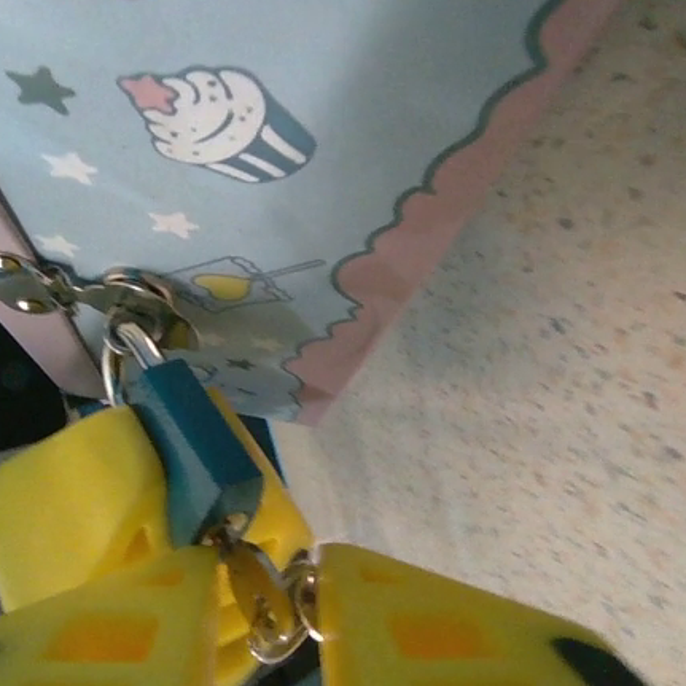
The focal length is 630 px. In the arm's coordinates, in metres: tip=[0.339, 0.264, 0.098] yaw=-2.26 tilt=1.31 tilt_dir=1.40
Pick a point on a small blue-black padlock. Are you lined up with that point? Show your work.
Small blue-black padlock: pixel (215, 483)
Going straight down, the gripper lands at: (267, 573)
Offset right in the picture ≈ -0.009 m
Offset up in the picture ≈ 0.017 m
Picture right, in the arm's axes = (cos(yaw), sin(yaw)) = (cos(-2.26), sin(-2.26)) = (-0.636, -0.772)
Picture up, in the arm's axes = (-sin(yaw), cos(yaw)) = (0.772, -0.636)
Move = offset right × picture right + offset up × picture up = -0.009 × (-0.636, -0.772) + 0.017 × (0.772, -0.636) = (0.019, -0.004) m
New position = tip + move = (0.339, 0.264) + (0.019, -0.004) = (0.358, 0.260) m
Distance to move = √(0.019² + (-0.004)²) = 0.019 m
Lined up (within 0.02 m)? 0.019 < 0.02, so yes
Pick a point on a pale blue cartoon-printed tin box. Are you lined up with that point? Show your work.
Pale blue cartoon-printed tin box: pixel (215, 121)
Going straight down, the gripper lands at: (267, 573)
Offset right in the picture ≈ -0.033 m
Offset up in the picture ≈ 0.054 m
Picture right, in the arm's axes = (cos(yaw), sin(yaw)) = (cos(-2.26), sin(-2.26)) = (-0.636, -0.772)
Picture up, in the arm's axes = (-sin(yaw), cos(yaw)) = (0.772, -0.636)
Move = offset right × picture right + offset up × picture up = -0.033 × (-0.636, -0.772) + 0.054 × (0.772, -0.636) = (0.063, -0.009) m
New position = tip + move = (0.339, 0.264) + (0.063, -0.009) = (0.402, 0.255) m
Distance to move = √(0.063² + (-0.009)²) = 0.064 m
Lined up (within 0.02 m)? 0.064 ≥ 0.02, so no
